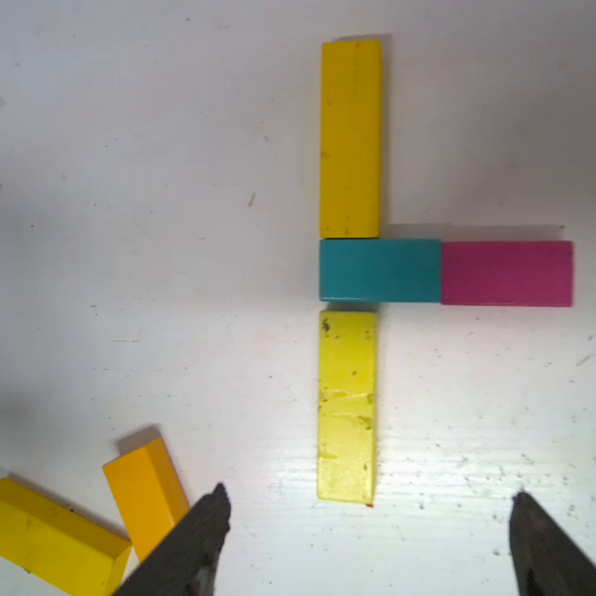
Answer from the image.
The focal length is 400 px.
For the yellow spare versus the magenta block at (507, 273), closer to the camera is the magenta block.
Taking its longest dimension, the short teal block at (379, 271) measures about 0.059 m.
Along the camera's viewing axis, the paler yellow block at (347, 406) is 0.197 m out.
